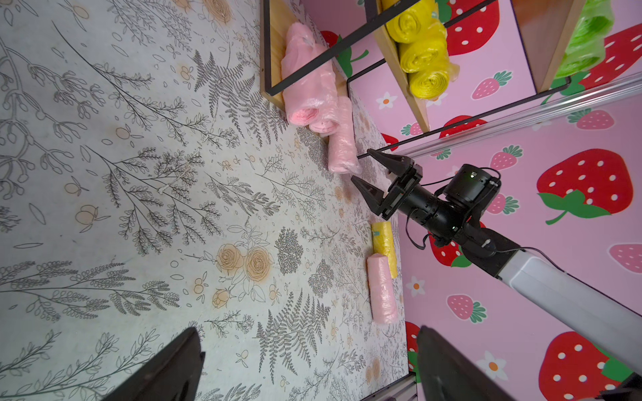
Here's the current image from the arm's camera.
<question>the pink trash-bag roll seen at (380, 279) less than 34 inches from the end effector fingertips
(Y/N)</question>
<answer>Y</answer>
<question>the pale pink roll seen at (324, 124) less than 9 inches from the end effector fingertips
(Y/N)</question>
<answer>N</answer>
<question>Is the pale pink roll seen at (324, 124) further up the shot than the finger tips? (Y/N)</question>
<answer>Y</answer>
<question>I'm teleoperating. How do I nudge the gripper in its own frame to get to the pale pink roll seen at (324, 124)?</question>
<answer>0.8 inches right, 1.4 inches up and 13.2 inches forward</answer>
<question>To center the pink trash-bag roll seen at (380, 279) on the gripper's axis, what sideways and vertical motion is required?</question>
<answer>5.8 inches right and 10.5 inches down</answer>
